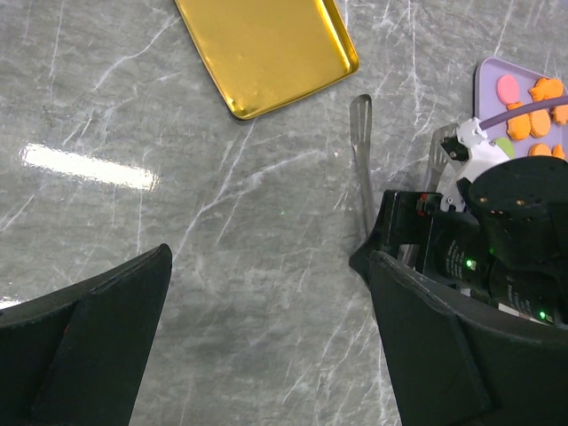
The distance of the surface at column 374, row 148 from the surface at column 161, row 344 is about 323 mm.
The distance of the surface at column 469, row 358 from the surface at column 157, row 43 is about 364 mm.
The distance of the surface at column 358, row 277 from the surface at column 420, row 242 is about 113 mm.
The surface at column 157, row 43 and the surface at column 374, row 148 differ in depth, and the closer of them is the surface at column 157, row 43.
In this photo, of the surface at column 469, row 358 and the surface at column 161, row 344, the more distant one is the surface at column 161, row 344.
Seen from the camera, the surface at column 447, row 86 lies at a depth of 484 mm.
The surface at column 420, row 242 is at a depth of 319 mm.
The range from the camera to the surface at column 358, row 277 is 414 mm.
